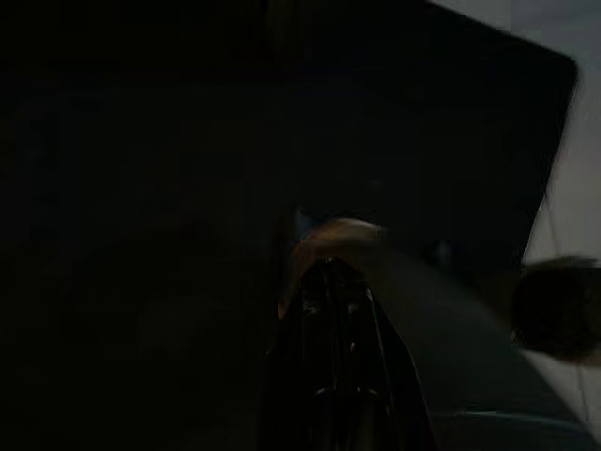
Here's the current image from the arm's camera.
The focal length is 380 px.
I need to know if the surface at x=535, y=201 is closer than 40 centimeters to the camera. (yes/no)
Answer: no
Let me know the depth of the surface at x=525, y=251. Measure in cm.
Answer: 73.2 centimeters
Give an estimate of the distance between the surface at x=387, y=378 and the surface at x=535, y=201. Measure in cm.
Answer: 79.6 centimeters
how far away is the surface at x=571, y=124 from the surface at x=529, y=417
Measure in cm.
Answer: 82.3 centimeters
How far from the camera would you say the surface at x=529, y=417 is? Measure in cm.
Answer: 8.5 centimeters
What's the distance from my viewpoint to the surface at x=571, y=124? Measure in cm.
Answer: 72.7 centimeters
